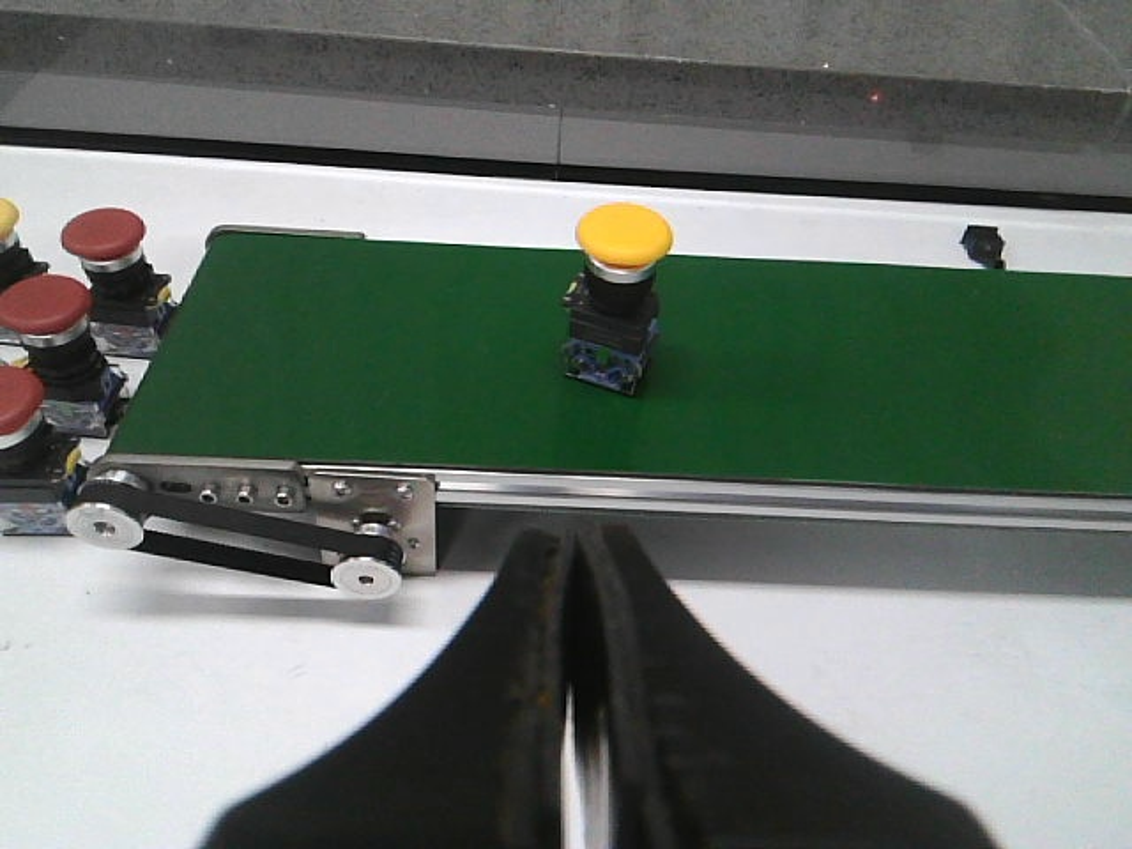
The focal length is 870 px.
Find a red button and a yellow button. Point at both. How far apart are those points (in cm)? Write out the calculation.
Red button: pixel (103, 234), depth ≈ 42.3 cm
Yellow button: pixel (619, 234), depth ≈ 33.1 cm
Gap across the image ≈ 24.5 cm
Depth gap = 42.3 − 33.1 = 9.2 cm
Distance = √(gap across the image² + depth gap²) = √(24.5² + 9.2²) = 26.2 cm
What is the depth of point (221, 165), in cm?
60.6
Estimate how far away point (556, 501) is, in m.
0.351
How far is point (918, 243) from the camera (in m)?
0.596
